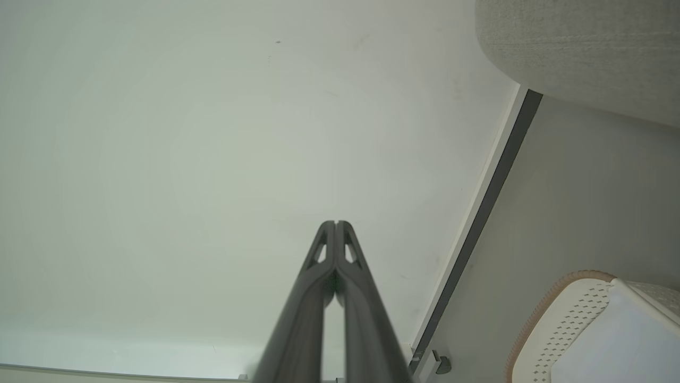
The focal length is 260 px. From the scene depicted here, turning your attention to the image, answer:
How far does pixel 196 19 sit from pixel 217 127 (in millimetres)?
201

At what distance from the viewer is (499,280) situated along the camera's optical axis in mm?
687

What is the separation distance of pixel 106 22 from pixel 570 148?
93.4 cm

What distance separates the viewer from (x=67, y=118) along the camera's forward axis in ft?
1.761

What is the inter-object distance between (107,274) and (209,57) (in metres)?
0.717

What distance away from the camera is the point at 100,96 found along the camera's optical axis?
0.523m

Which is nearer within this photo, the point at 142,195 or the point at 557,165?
the point at 557,165

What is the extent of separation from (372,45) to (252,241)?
0.569 m

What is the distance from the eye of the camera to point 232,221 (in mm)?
702

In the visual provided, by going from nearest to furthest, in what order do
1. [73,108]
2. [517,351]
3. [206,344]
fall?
[517,351] → [73,108] → [206,344]

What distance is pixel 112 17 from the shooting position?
455 millimetres

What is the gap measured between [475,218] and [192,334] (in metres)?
1.041

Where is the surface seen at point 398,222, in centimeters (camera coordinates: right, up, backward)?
(16.8, -3.1, -73.6)

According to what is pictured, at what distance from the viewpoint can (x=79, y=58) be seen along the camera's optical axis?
19.03 inches

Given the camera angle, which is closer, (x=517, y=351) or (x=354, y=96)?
(x=517, y=351)

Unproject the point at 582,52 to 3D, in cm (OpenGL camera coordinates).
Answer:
(18.5, 12.1, -18.6)

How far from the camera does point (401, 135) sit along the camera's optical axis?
60.8cm

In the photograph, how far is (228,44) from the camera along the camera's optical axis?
1.622 ft

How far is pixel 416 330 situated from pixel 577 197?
725 millimetres

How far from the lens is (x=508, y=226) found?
2.202 feet

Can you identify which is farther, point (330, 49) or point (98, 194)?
point (98, 194)

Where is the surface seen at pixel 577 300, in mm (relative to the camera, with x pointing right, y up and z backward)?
(362, -136, -379)

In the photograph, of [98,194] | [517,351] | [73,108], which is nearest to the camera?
[517,351]
